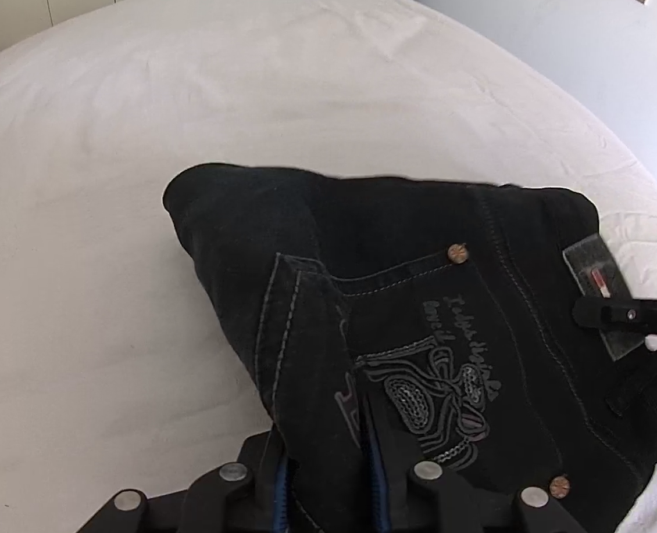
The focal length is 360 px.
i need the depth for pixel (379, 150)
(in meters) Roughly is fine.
0.29 meters

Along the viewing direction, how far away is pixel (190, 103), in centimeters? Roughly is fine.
33 centimeters

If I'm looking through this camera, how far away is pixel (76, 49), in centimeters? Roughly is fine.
49 centimeters

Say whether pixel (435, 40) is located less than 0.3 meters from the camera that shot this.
No

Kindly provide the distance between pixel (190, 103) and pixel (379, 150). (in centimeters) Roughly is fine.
21 centimeters

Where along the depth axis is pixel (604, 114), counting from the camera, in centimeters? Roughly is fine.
91 centimeters

